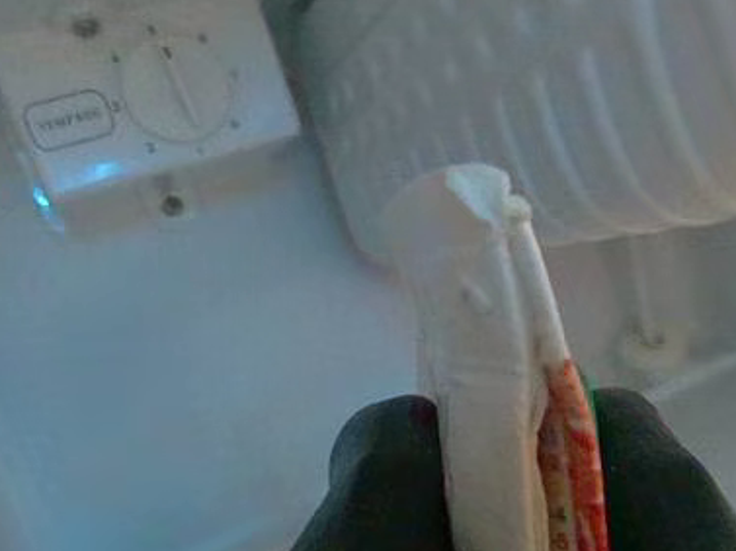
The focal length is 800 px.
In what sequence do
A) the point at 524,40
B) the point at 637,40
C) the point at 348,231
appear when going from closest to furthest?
the point at 637,40
the point at 524,40
the point at 348,231

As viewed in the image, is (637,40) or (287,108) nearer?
(637,40)

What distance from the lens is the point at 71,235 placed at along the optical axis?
0.29 m

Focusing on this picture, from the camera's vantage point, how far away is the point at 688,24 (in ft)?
0.37

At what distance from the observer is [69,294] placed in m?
0.30

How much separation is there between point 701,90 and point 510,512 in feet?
0.27

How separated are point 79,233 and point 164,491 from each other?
0.10m

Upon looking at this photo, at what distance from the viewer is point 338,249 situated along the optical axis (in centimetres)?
32.1

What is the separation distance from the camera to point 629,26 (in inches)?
4.99

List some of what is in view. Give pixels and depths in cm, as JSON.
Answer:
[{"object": "thermostat dial", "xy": [137, 81], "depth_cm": 25.8}]

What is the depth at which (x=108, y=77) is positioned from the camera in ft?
0.84

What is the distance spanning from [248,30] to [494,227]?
0.22 meters

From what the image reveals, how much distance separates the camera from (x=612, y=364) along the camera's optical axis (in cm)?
36.9

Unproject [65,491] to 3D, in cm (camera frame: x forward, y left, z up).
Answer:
(29.8, 11.1, -8.0)

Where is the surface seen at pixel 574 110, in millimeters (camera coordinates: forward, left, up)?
(148, -39, 31)

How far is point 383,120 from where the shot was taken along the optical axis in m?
0.25

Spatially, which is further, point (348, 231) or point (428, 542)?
point (348, 231)

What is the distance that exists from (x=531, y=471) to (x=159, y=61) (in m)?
0.23
